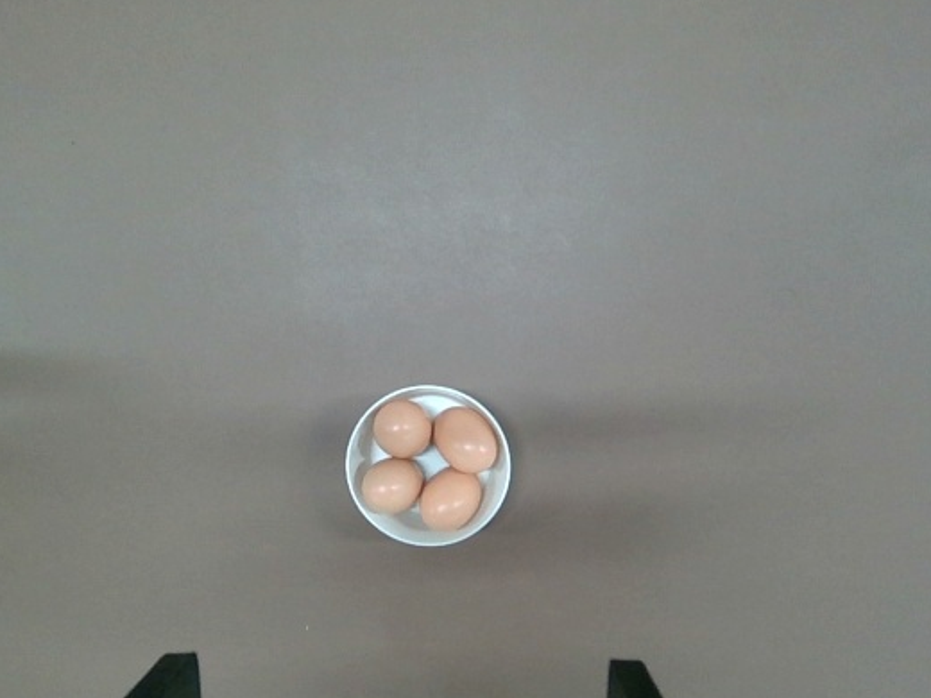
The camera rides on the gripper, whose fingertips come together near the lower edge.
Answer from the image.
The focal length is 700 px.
Ignoring sideways offset, the white bowl at column 362, row 500 is ahead of the fingertips along the approach axis by 34.5 cm.
In the photo, the white bowl at column 362, row 500 is found to the left of the gripper.
